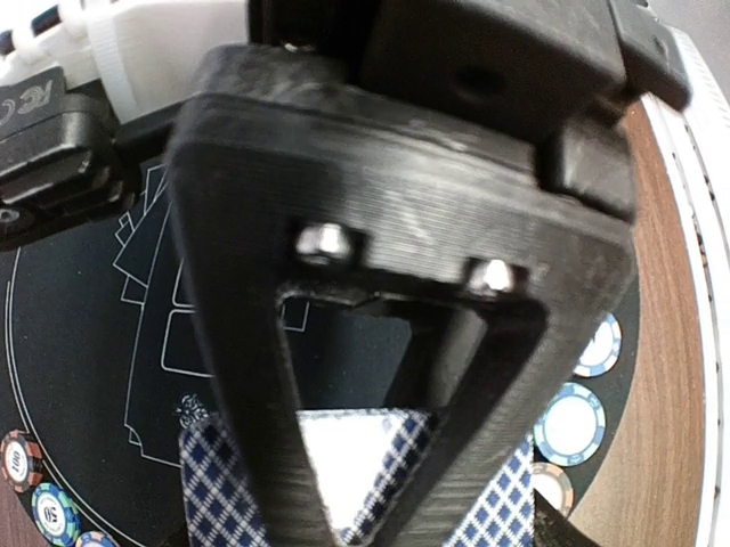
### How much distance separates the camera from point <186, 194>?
about 36 mm

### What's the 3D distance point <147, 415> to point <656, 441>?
about 279 mm

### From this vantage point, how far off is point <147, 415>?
about 174 mm

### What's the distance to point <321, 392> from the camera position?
about 177 mm

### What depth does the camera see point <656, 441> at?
about 162 mm

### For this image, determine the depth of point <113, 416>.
about 173 mm

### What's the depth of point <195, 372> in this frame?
about 181 mm

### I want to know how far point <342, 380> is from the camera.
about 178 mm

